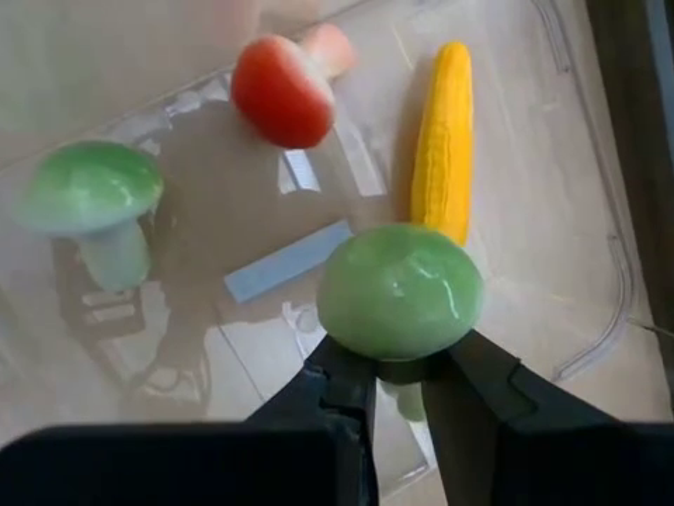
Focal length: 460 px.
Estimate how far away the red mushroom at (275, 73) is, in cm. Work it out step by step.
Actual size ≈ 2.2 cm
Endpoints: (239, 60), (332, 95)
Size in pixels = √((332 − 239)² + (95 − 60)²) = 99 px
Depth = focal length × actual size ÷ size in pixels = 460 × 2.2 ÷ 99 = 10.2 cm
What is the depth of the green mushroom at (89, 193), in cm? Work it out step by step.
Actual size ≈ 2.6 cm
Endpoints: (46, 159), (144, 236)
Size in pixels = √((144 − 46)² + (236 − 159)²) = 125 px
Depth = focal length × actual size ÷ size in pixels = 460 × 2.6 ÷ 125 = 9.6 cm
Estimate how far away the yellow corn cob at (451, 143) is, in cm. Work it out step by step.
Actual size ≈ 1.5 cm
Endpoints: (419, 142), (473, 144)
Size in pixels = √((473 − 419)² + (144 − 142)²) = 54 px
Depth = focal length × actual size ÷ size in pixels = 460 × 1.5 ÷ 54 = 12.8 cm
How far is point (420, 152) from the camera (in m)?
0.130
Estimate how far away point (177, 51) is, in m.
0.118
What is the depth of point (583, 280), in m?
0.168
